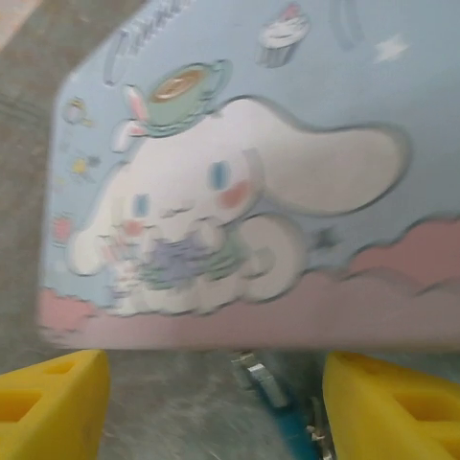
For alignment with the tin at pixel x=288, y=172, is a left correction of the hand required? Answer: no
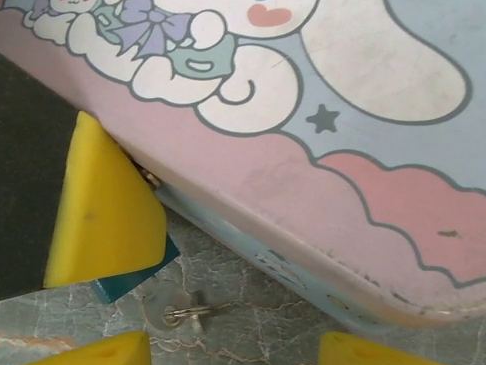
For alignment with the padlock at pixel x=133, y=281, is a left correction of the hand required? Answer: yes
